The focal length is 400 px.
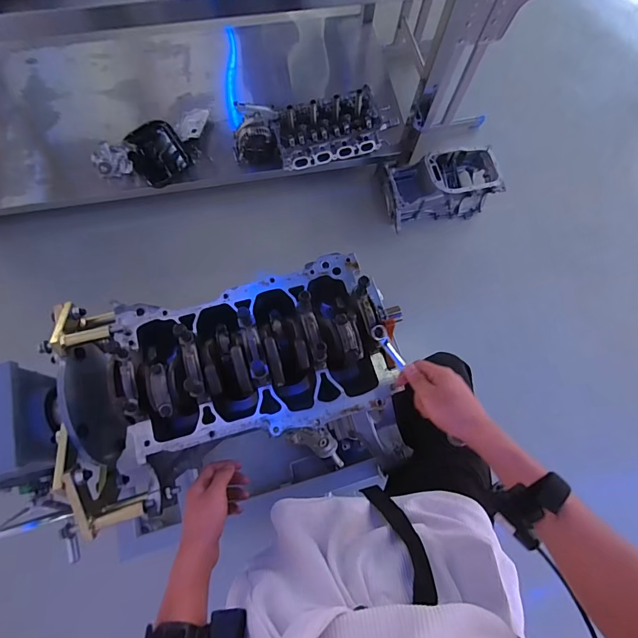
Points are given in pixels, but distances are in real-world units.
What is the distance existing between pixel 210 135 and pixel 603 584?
5.427 ft

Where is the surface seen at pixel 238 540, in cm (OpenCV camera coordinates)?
(-22.0, 60.3, 108.4)

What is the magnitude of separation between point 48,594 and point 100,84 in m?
1.805

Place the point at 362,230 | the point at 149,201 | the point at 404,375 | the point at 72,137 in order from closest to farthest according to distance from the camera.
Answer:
the point at 404,375 < the point at 72,137 < the point at 149,201 < the point at 362,230

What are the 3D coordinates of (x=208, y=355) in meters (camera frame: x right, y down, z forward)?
(-0.159, 0.052, 0.573)

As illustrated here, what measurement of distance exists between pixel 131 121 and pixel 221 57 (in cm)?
55.3

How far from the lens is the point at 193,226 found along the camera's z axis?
183.4cm

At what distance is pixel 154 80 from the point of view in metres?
1.623

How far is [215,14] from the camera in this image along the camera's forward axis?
1580 millimetres

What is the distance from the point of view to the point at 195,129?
1491 mm

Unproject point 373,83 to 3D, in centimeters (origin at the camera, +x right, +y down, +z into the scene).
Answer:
(25.7, -111.7, 189.0)

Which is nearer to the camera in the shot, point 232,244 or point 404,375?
point 404,375

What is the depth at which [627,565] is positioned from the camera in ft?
1.163

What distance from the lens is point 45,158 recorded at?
56.76 inches

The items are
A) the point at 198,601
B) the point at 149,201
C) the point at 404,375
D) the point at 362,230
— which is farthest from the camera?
the point at 362,230

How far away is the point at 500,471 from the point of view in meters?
0.430

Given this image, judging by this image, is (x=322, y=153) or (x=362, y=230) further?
(x=362, y=230)

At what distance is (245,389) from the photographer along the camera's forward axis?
1.838ft

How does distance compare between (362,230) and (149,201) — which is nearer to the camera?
(149,201)

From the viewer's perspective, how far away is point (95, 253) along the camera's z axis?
1.689m

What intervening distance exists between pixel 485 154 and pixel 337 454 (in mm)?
1228

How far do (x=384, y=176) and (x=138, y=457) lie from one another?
1342 mm

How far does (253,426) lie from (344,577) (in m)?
0.226
